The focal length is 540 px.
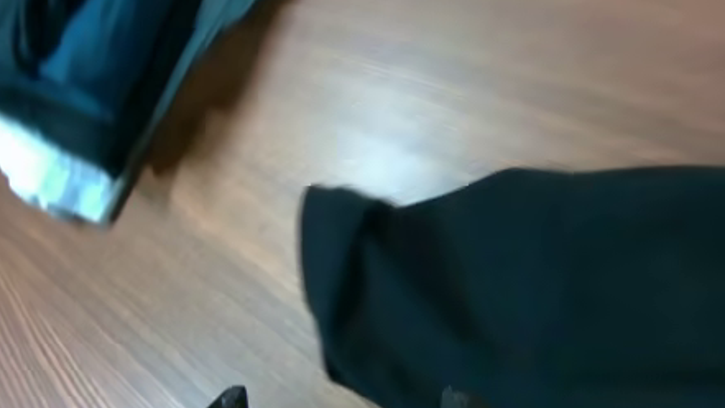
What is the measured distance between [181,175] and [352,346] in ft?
0.58

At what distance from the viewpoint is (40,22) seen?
295 millimetres

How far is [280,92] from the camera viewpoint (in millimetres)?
334

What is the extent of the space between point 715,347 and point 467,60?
0.17 m

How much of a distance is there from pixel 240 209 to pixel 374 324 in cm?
11.9

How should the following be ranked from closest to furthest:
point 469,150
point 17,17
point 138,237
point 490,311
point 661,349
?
point 661,349, point 490,311, point 469,150, point 17,17, point 138,237

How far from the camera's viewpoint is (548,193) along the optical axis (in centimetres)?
23.6

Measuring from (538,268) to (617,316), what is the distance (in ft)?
0.12

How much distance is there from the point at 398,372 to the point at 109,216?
0.781 feet

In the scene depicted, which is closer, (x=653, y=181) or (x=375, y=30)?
(x=653, y=181)

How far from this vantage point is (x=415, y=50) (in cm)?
30.0

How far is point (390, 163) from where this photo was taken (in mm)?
285

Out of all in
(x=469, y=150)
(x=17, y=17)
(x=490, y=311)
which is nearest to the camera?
(x=490, y=311)

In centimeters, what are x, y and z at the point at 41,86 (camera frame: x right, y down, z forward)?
(-18.6, -6.8, 30.7)

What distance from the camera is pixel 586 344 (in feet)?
0.69

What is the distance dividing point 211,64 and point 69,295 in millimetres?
187

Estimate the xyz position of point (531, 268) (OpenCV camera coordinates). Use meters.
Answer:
(0.073, 0.028, 0.229)

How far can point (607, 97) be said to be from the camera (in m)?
0.24

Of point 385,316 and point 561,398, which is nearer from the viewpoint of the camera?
point 561,398

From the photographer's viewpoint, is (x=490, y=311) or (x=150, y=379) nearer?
(x=490, y=311)

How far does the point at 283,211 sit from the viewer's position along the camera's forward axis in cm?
30.6

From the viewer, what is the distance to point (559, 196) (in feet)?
0.77

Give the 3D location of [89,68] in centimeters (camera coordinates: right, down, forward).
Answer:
(-15.0, -7.4, 29.2)
